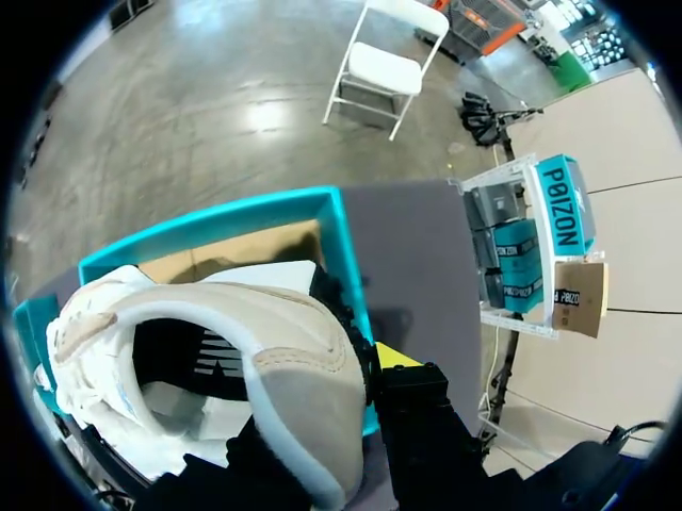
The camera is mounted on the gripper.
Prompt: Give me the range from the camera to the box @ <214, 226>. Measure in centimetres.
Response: 21.7 centimetres

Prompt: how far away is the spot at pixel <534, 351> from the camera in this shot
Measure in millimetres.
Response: 1268 millimetres

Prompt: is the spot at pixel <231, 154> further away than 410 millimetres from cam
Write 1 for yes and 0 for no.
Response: 1

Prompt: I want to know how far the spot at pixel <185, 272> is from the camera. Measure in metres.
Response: 0.281 metres

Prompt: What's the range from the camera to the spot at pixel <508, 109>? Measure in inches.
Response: 51.9 inches

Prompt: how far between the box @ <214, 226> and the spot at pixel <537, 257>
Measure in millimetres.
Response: 1324 millimetres

